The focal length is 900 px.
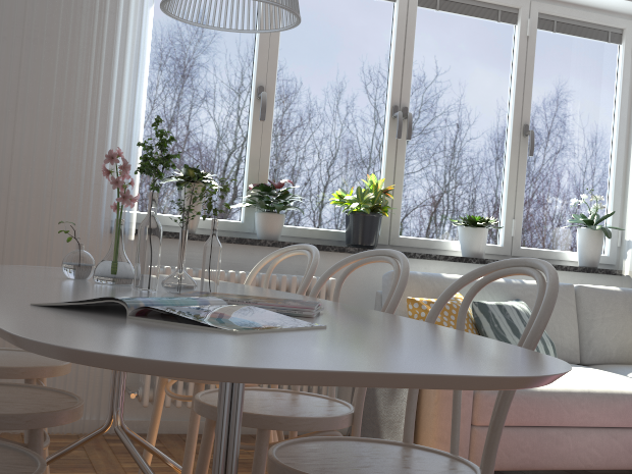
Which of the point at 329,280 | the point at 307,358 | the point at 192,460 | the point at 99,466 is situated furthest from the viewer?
the point at 329,280

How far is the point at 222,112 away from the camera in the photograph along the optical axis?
4.54m

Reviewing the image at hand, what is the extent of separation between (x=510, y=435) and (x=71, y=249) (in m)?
2.01

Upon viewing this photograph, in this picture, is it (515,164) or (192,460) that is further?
(515,164)

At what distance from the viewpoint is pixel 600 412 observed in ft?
12.1

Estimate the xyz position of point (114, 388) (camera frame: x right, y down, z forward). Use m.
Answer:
(-0.58, 0.44, 2.58)

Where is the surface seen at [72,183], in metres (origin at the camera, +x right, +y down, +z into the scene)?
(-1.07, -0.23, 3.96)

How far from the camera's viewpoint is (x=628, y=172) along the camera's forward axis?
17.6ft

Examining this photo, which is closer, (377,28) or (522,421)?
(522,421)

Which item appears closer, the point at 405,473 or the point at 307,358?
the point at 307,358

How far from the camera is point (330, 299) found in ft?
13.9

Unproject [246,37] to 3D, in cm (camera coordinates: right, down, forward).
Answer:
(-36, -102, 458)

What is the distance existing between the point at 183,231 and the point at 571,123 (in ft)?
12.2

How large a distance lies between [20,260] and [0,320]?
9.39ft

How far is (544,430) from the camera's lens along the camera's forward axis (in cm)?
360

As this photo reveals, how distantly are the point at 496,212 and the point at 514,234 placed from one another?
158mm

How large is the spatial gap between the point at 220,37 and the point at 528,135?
5.98ft

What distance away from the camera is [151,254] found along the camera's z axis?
83.1 inches

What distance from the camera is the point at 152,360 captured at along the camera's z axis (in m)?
0.93

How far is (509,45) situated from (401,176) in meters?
1.03

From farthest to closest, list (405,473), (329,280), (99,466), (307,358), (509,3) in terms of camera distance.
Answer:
1. (509,3)
2. (329,280)
3. (99,466)
4. (405,473)
5. (307,358)

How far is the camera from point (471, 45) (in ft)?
16.5

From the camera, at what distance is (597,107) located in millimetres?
5350
